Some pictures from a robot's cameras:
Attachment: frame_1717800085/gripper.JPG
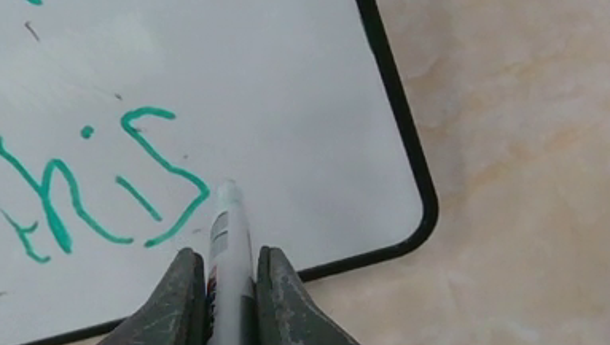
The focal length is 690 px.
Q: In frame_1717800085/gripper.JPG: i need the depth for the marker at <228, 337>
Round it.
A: Estimated at 11 cm.
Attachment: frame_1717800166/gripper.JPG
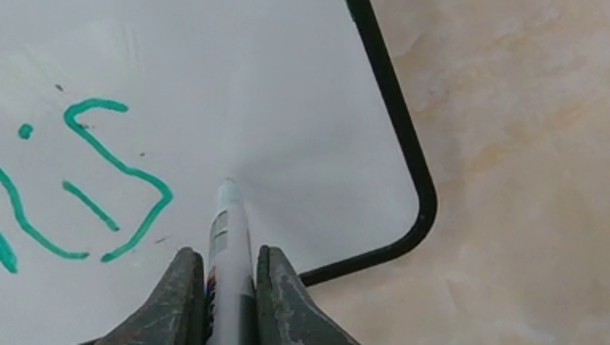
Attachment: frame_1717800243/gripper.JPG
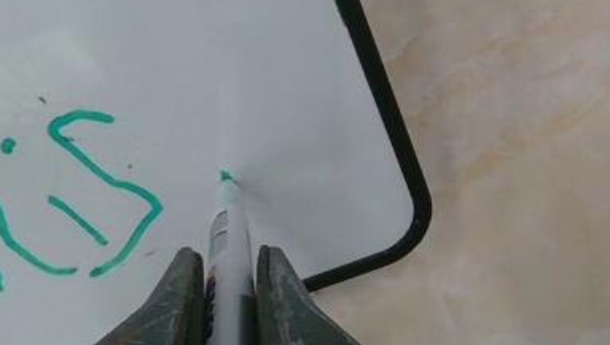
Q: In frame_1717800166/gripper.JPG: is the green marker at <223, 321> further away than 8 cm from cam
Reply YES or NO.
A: YES
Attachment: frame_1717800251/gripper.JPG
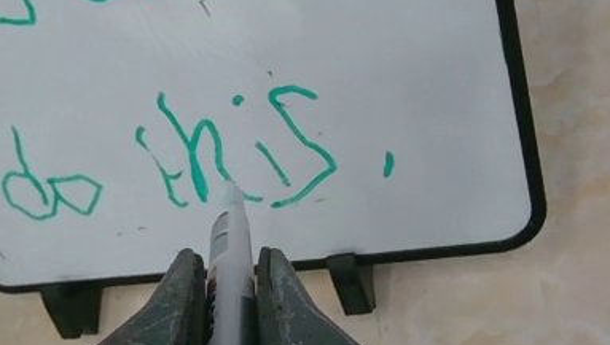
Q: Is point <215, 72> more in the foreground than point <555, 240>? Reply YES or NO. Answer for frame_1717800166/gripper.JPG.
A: YES
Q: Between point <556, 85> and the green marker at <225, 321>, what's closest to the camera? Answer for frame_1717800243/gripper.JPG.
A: the green marker at <225, 321>
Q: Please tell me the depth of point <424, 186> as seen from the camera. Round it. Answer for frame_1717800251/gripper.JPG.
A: Roughly 29 cm.
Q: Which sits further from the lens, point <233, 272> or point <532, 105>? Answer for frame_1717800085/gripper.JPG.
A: point <532, 105>
